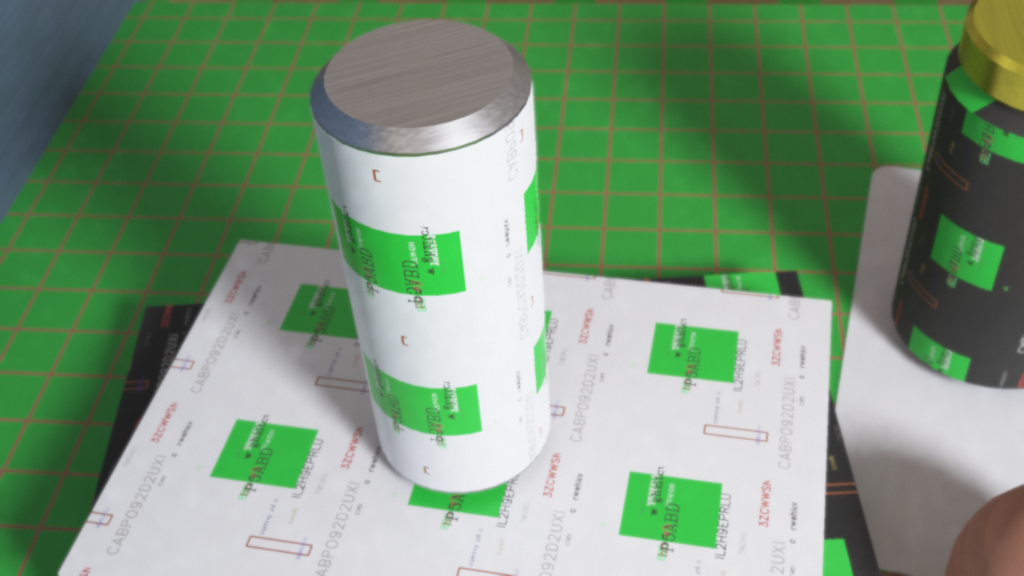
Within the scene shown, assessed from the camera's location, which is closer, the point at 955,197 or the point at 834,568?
the point at 834,568

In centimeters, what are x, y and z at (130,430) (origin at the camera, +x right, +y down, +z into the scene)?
(-13.1, 4.9, 42.0)

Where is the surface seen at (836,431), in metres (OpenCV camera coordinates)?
(0.107, 0.047, 0.403)

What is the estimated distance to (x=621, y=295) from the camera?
0.42m

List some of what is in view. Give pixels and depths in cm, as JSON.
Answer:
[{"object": "can", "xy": [441, 246], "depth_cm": 29.2}]

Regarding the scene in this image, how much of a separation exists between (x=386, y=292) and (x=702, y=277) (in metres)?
0.18

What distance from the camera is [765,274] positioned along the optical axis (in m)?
0.46

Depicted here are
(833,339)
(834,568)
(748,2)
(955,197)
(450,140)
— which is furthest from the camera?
(748,2)

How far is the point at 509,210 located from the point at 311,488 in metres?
0.12

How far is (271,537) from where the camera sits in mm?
357

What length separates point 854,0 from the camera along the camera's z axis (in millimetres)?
1913

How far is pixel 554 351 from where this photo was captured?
404 millimetres

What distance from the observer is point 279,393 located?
0.40 m

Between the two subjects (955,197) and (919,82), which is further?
(919,82)

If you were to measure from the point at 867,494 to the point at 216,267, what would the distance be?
0.898ft

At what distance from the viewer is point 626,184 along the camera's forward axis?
0.53m

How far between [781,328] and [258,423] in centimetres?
17.4

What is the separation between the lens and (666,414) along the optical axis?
0.38m
